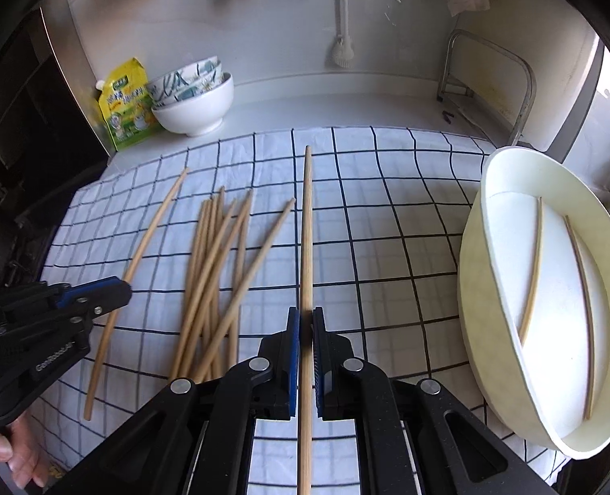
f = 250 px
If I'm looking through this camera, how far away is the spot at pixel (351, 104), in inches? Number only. 14.1
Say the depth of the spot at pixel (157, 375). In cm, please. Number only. 15.6
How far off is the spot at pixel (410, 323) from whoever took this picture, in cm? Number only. 16.8
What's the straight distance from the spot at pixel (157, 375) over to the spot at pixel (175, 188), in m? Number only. 0.209
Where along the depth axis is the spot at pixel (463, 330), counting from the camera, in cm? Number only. 14.5
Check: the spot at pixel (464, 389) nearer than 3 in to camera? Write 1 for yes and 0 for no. 0
